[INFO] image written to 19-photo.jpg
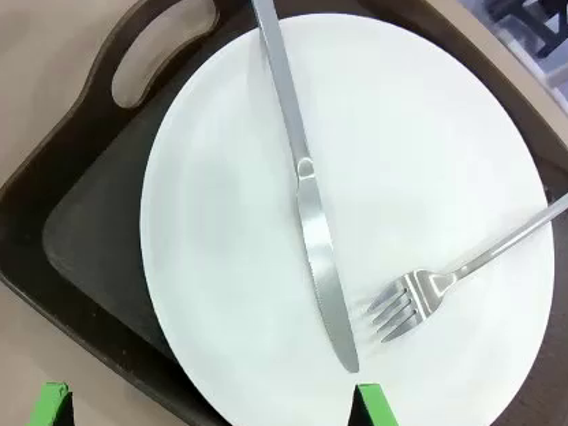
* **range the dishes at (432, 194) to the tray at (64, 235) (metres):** 0.206
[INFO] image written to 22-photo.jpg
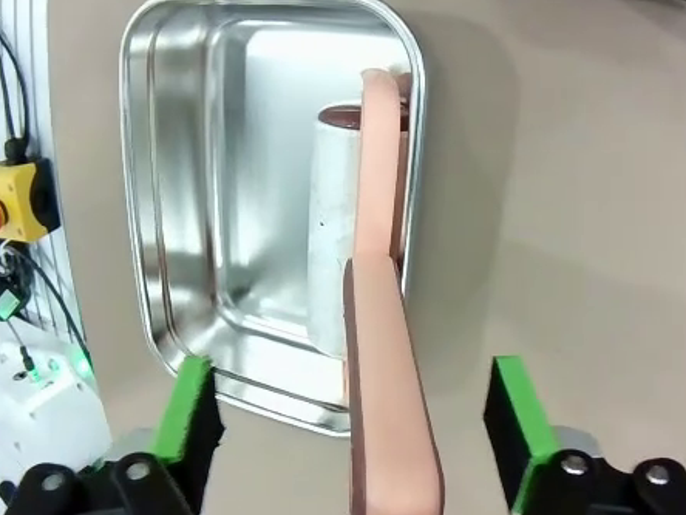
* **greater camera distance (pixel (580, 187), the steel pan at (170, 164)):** steel pan at (170, 164)
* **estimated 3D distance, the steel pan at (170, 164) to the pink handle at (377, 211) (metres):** 0.117
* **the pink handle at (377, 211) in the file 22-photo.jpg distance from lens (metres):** 0.188
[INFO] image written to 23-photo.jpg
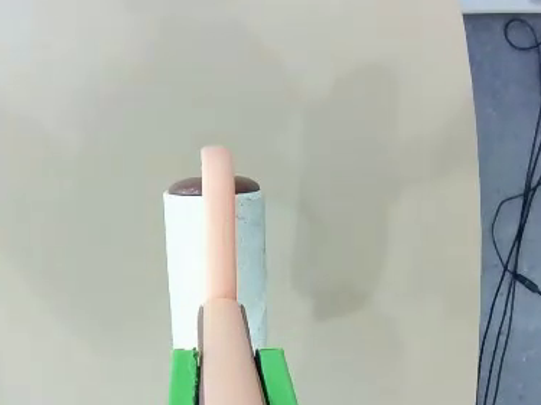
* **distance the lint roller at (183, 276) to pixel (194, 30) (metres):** 0.221
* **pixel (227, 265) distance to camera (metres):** 0.175
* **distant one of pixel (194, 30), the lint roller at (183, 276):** pixel (194, 30)
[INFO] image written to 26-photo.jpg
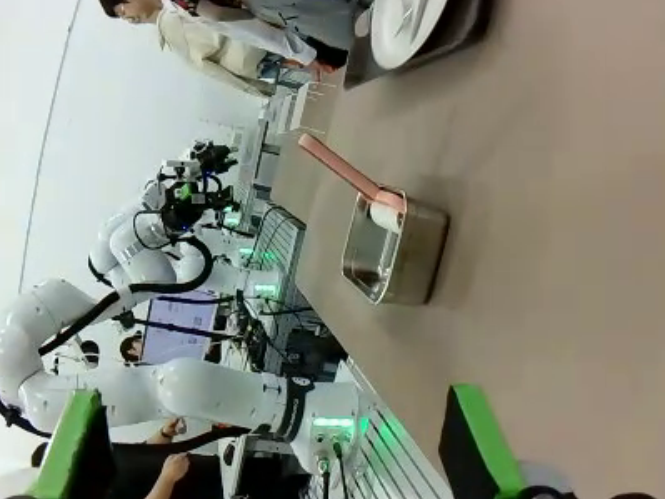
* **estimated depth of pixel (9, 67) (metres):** 3.847
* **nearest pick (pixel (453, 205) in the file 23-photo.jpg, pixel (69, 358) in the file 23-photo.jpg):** pixel (453, 205) in the file 23-photo.jpg
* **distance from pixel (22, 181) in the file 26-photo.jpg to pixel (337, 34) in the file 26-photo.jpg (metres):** 2.897
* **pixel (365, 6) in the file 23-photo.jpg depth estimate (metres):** 0.318
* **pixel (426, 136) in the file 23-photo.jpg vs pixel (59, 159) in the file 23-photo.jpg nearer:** pixel (426, 136) in the file 23-photo.jpg
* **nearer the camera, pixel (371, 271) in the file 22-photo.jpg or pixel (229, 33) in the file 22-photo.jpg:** pixel (371, 271) in the file 22-photo.jpg
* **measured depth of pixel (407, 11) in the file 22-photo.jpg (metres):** 0.216
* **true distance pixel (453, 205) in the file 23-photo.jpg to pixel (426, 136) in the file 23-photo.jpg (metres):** 0.044
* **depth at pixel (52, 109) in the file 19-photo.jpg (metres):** 0.236
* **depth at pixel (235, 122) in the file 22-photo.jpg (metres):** 0.266
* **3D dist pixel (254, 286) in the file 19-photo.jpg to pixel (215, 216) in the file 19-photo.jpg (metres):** 0.039
